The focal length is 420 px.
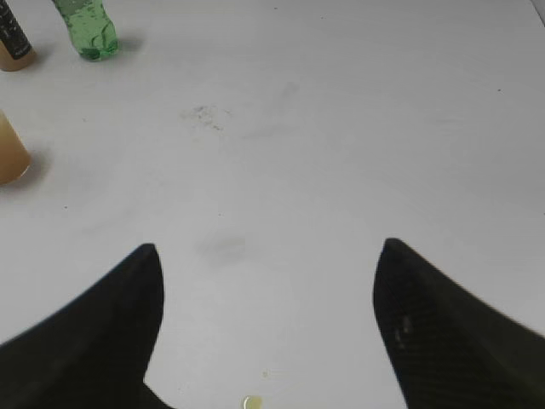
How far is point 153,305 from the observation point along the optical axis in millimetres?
109

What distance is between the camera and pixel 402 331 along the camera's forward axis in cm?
10.4

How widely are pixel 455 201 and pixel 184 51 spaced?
39.8 centimetres

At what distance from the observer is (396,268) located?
0.106 metres

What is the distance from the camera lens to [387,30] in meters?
0.570

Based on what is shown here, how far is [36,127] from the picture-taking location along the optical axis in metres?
0.498

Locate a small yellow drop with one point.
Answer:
(252, 402)

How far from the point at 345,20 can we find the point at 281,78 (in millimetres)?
153

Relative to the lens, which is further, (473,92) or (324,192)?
(473,92)

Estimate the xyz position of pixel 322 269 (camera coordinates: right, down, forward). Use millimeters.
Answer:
(41, 69, 358)

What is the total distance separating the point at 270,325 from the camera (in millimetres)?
332

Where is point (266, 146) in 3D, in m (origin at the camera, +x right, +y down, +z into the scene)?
(-0.009, -0.047, 0.454)

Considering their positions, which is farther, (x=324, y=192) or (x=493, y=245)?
(x=324, y=192)

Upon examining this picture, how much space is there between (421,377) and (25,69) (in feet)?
2.097

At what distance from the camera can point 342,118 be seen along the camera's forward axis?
1.547 ft

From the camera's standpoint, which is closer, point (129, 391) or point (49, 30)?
point (129, 391)

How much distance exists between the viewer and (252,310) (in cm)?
34.1

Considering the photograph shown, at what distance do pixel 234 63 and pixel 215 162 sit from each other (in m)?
0.174
